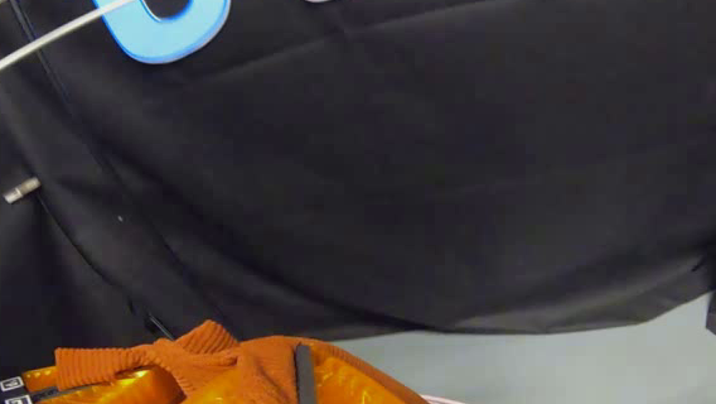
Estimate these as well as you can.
Input: Depth of the surface at [517, 38] from the viewer in millimetres? Reply in plain English.
Output: In camera coordinates, the surface at [517, 38] has a depth of 532mm.
Input: Find the distance between the surface at [377, 23] and the camera. (Unit: millimetres) Reply in plain English.
Output: Measured from the camera, the surface at [377, 23] is 546mm away.
Input: How far off is the surface at [482, 13] from whoever took this picture in millimetres? Reply in plain English.
Output: The range from the camera to the surface at [482, 13] is 516mm.
Input: What distance is the surface at [334, 386] from the camera at in millimetres? Reply in plain English.
Output: Relative to the camera, the surface at [334, 386] sits at a depth of 118mm.
